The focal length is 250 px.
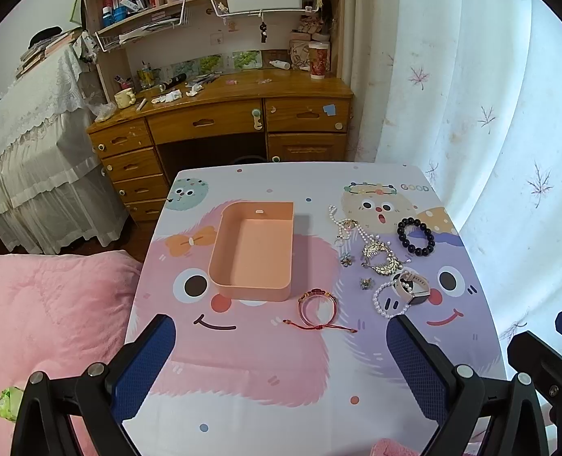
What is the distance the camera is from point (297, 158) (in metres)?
1.06

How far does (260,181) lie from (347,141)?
0.62m

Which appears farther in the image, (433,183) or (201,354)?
(433,183)

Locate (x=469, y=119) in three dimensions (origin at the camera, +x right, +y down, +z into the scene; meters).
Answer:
(0.382, -0.231, 0.366)

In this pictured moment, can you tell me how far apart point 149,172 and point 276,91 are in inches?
27.63

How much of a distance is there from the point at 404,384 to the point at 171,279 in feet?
1.39

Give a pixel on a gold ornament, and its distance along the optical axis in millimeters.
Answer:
(381, 257), 428 millimeters

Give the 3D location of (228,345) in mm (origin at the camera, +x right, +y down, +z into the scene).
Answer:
(-79, 173, 335)

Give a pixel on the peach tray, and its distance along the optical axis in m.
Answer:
(253, 251), 0.446 m

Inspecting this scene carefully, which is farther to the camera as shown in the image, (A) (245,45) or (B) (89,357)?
(A) (245,45)

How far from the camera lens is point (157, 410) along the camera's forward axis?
0.26m

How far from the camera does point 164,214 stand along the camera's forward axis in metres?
0.52

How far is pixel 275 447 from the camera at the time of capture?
23.3 centimetres

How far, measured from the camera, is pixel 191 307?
37.8 centimetres

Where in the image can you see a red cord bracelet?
[318, 309]

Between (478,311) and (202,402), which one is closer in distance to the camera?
(202,402)

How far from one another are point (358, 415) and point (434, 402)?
0.928 ft

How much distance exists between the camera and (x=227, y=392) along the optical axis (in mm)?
287

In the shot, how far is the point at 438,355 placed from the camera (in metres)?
0.07

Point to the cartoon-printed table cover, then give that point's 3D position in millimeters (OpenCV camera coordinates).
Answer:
[238,377], at (-59, 209, 303)

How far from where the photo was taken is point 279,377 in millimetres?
302

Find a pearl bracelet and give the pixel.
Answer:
(381,302)

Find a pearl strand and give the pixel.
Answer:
[339, 223]
